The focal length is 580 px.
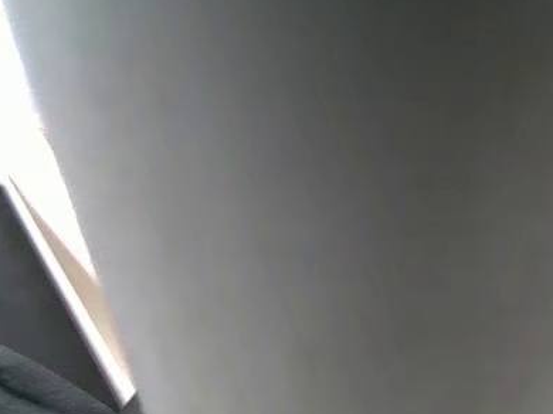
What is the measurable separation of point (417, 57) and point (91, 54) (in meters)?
0.023

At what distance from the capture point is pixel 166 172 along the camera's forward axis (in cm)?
4.3

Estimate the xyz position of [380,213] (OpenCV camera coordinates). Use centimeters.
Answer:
(0.7, 0.0, 4.0)

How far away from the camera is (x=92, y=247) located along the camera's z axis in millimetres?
55

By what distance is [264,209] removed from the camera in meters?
0.042

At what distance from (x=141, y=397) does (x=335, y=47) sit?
0.043 m

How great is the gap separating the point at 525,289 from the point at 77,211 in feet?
0.129

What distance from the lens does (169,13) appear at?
0.038m

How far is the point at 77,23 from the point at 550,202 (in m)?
0.035

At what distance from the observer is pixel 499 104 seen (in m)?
0.037

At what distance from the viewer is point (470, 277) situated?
0.041 metres

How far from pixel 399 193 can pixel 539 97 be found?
0.011 metres

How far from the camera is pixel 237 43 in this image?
0.038m

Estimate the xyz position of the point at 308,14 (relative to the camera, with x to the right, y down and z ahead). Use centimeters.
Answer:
(0.2, -1.2, 3.6)

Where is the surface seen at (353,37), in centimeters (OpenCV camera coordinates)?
(0.5, -1.0, 3.6)

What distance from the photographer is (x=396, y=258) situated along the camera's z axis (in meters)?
0.041

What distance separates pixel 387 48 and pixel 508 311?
0.022 m

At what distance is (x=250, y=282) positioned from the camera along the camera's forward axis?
0.147 feet
